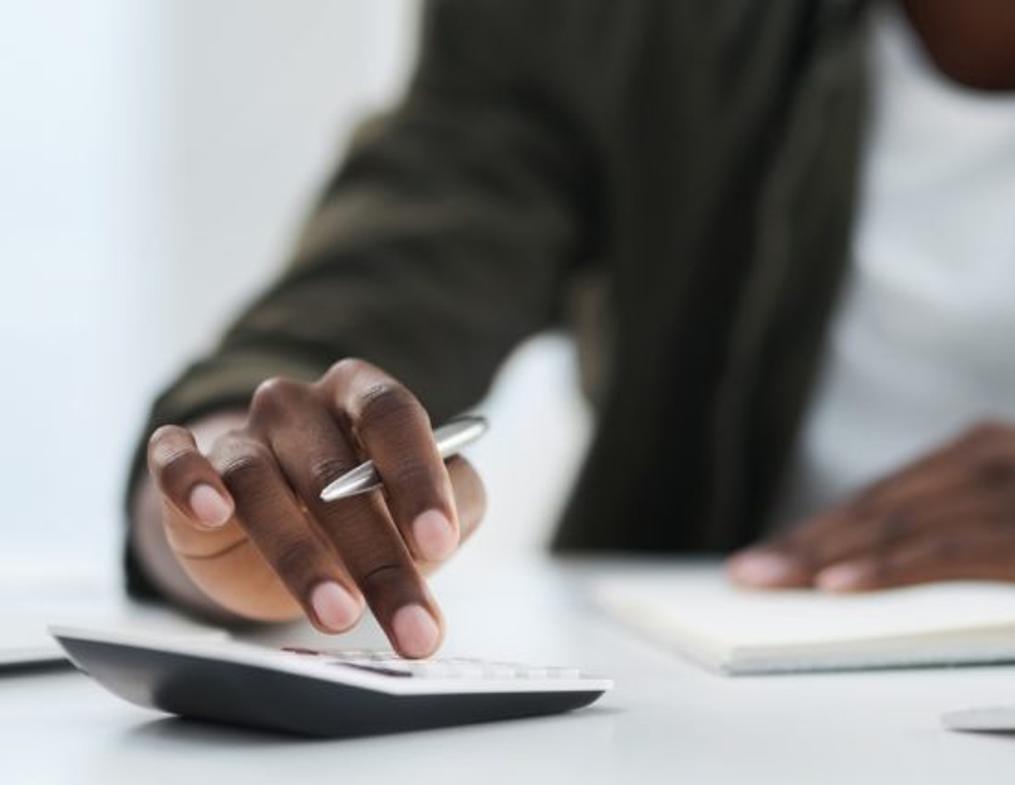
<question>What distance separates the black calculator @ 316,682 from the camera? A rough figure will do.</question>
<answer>23 in</answer>
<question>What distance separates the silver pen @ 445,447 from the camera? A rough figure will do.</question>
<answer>28 in</answer>
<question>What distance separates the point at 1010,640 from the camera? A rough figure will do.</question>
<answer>30 in</answer>
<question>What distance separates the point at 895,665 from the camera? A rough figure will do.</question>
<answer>30 in</answer>
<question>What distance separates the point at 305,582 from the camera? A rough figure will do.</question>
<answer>26 in</answer>
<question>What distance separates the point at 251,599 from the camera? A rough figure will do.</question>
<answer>31 in</answer>
